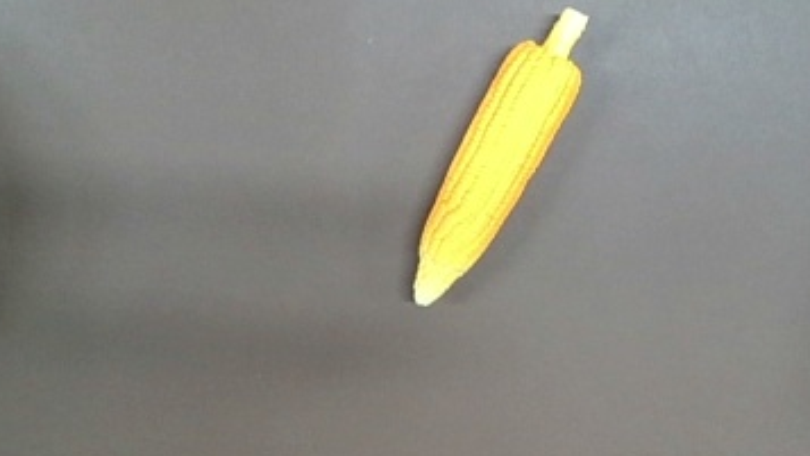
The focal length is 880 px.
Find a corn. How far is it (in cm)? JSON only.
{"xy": [529, 98], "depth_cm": 53.6}
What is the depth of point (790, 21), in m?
0.564
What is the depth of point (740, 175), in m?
0.583
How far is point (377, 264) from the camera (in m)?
0.597
